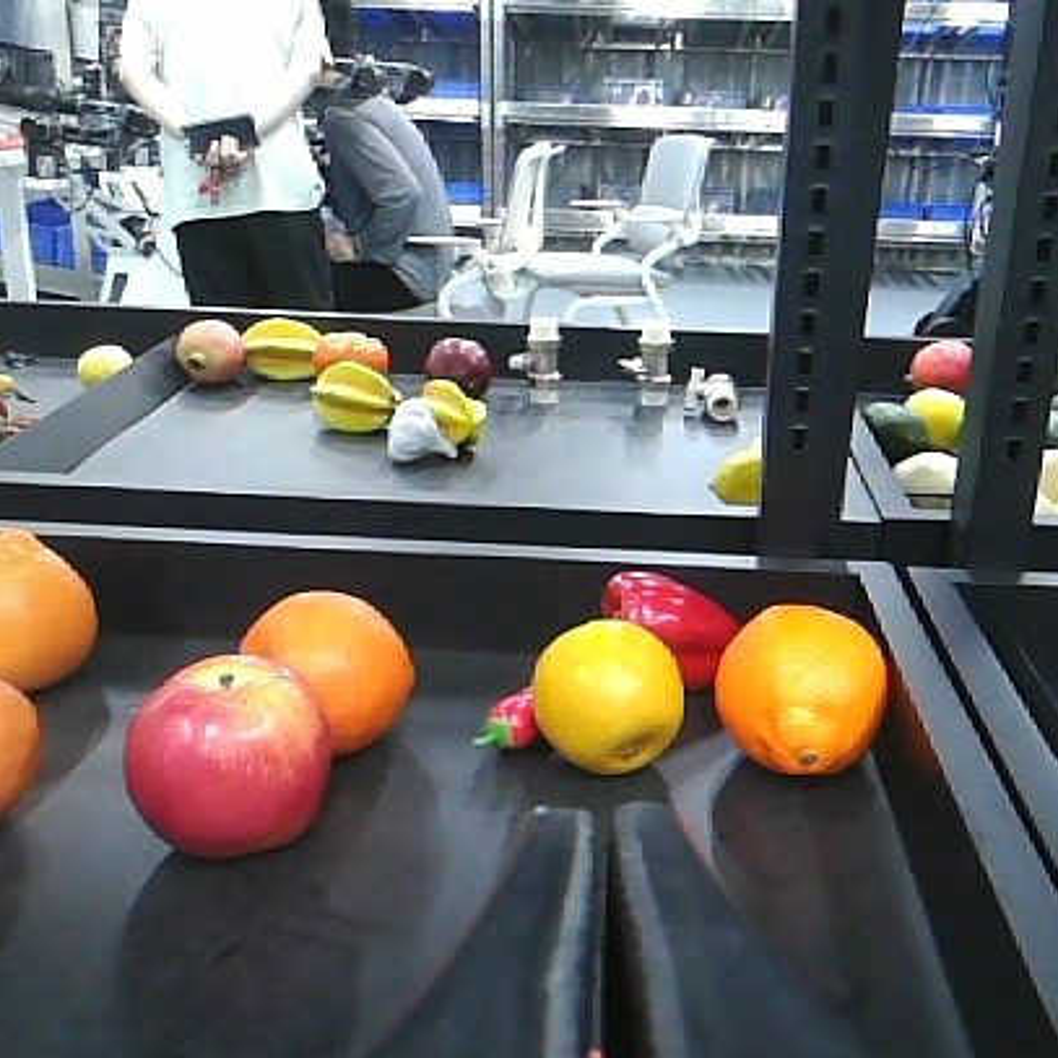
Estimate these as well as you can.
Does the width of the lemon seen at x=609, y=700 exceed 5.2 cm? Answer yes or no.
Yes
At what distance from the camera does the lemon seen at x=609, y=700 appear? Answer in a sentence.
It's roughly 67.5 cm from the lens.
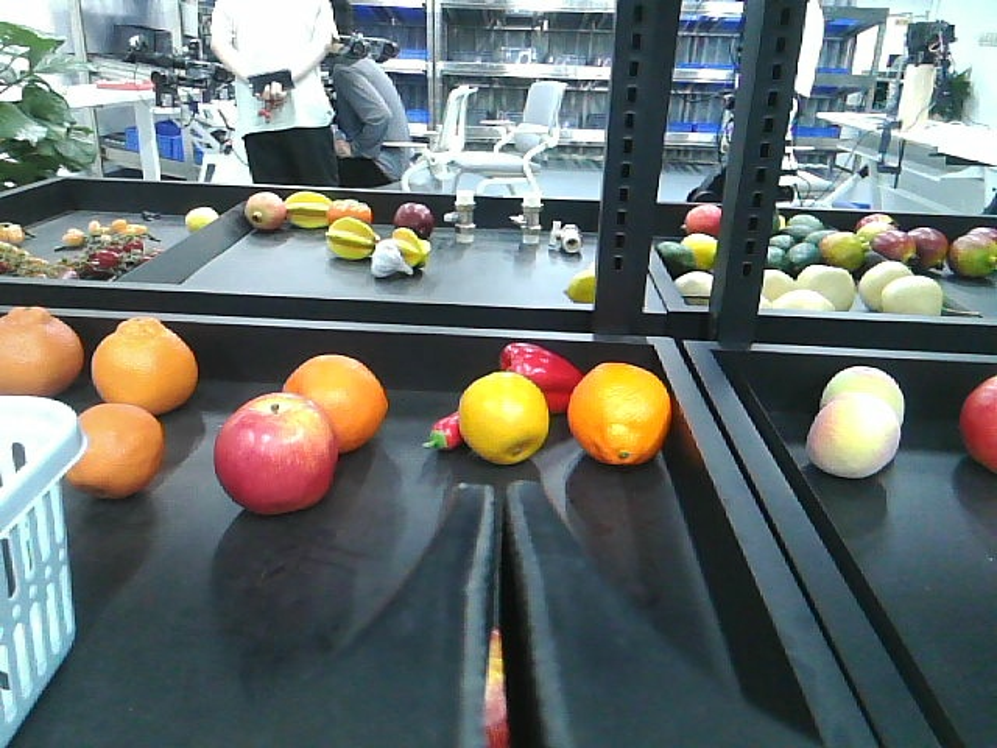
At what distance from the camera does the lemon seen at x=503, y=413 appear? Answer in a sentence.
It's roughly 67.6 cm from the lens.
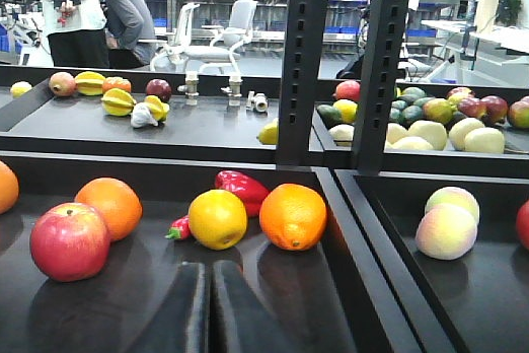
At what distance from the camera does the dark red apple seen at x=159, y=88 appear? Answer in a sentence.
It's roughly 146.0 cm from the lens.
